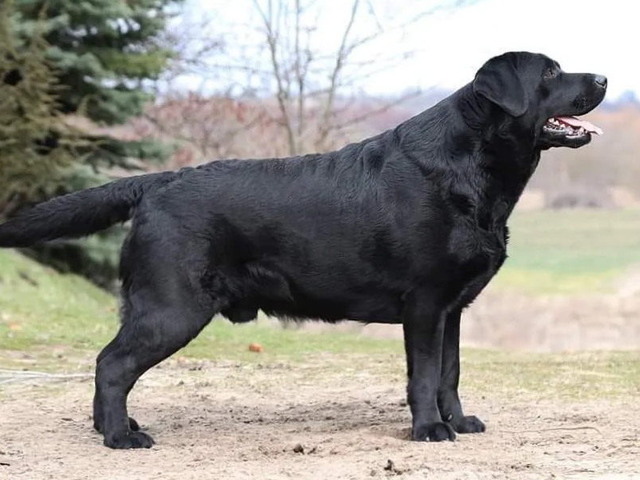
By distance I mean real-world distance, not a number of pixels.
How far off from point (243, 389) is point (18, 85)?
974cm

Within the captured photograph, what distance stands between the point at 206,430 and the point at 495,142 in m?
2.39

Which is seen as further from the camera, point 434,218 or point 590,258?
point 590,258

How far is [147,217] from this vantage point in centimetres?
545

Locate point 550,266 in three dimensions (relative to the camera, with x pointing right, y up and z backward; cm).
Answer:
(607, -70, -2544)

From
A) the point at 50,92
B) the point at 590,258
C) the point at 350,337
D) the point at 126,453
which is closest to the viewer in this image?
the point at 126,453

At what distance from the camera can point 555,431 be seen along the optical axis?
17.9 ft

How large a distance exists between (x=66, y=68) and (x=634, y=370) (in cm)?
1122

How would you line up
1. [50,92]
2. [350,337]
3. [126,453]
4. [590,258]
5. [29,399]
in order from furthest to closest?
[590,258]
[50,92]
[350,337]
[29,399]
[126,453]

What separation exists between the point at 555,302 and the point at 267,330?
13.2m

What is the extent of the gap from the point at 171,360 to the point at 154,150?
9.01 m

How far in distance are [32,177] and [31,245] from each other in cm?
1041

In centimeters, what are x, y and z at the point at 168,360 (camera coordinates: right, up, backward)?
(-137, -109, -872)

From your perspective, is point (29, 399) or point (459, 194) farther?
point (29, 399)

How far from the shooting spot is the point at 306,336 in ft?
38.9

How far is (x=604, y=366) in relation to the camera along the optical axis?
28.0ft

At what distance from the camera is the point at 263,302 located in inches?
219

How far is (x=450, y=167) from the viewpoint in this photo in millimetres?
5373

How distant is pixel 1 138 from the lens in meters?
15.5

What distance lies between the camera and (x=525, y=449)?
501 centimetres

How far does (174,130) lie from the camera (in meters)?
21.2

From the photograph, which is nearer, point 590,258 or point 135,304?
point 135,304

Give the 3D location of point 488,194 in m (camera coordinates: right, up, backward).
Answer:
(0.93, 0.26, -5.36)
